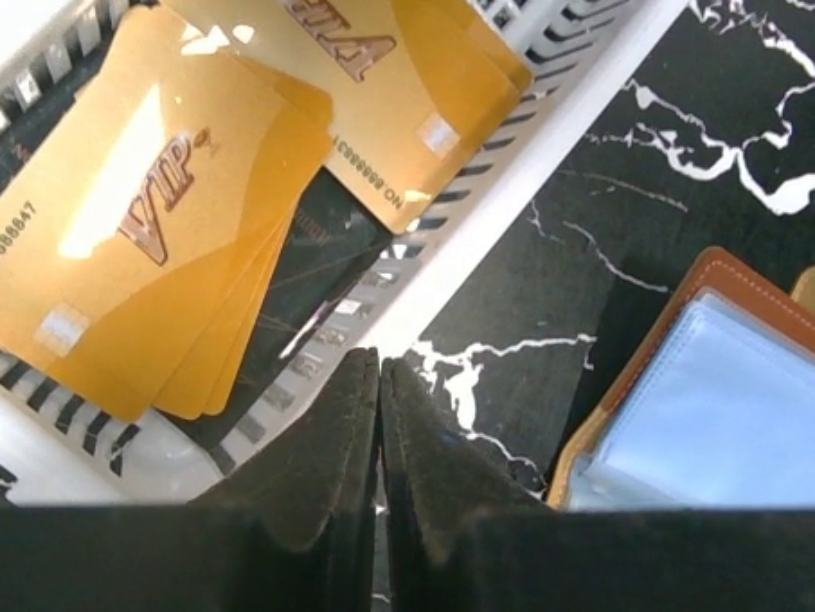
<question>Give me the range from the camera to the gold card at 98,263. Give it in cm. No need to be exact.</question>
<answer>18 cm.</answer>
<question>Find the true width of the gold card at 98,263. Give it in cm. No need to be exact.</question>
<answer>About 5 cm.</answer>
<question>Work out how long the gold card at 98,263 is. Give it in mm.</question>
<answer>Around 87 mm, longest side.</answer>
